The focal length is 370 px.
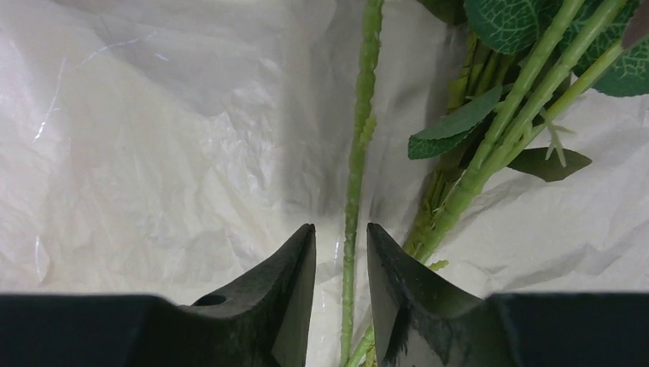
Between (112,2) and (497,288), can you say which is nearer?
(112,2)

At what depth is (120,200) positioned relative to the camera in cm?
18.5

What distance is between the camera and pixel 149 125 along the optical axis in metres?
0.154

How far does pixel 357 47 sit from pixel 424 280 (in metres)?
0.079

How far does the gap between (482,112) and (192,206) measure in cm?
13.0

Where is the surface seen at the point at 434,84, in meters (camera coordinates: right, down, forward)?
(0.037, -0.033, 0.122)

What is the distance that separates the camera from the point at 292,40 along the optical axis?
0.422ft

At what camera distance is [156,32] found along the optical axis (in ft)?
0.448

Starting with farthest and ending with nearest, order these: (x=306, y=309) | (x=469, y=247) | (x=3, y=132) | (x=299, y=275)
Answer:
(x=3, y=132) > (x=469, y=247) > (x=306, y=309) > (x=299, y=275)

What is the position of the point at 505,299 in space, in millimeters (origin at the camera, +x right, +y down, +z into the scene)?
(16, 10, 32)

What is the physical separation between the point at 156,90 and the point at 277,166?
5.4 centimetres

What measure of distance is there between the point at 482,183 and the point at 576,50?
0.147 feet

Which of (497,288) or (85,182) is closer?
(497,288)

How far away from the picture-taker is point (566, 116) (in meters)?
0.117

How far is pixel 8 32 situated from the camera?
0.146 meters

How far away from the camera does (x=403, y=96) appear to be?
0.126 m

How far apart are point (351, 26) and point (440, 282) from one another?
0.085 m

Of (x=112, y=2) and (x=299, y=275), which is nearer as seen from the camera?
(x=299, y=275)

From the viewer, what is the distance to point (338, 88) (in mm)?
131

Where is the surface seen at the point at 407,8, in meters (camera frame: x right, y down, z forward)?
(0.026, -0.055, 0.115)

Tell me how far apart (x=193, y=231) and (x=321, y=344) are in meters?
0.091

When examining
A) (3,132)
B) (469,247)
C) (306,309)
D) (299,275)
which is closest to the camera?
(299,275)

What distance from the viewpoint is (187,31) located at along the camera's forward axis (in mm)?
135
